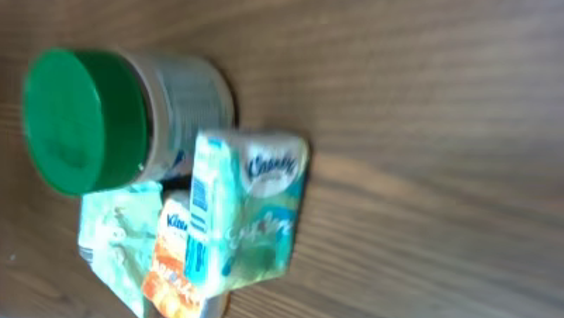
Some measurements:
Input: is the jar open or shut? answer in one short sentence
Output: the jar is shut, with its lid on.
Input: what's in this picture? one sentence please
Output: a blurry view of a jar with a lid and a few small packs, including kleenex tissues, sitting together on a brown wood-grain surface.
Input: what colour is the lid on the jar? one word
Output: green
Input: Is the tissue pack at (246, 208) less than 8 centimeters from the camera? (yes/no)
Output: No.
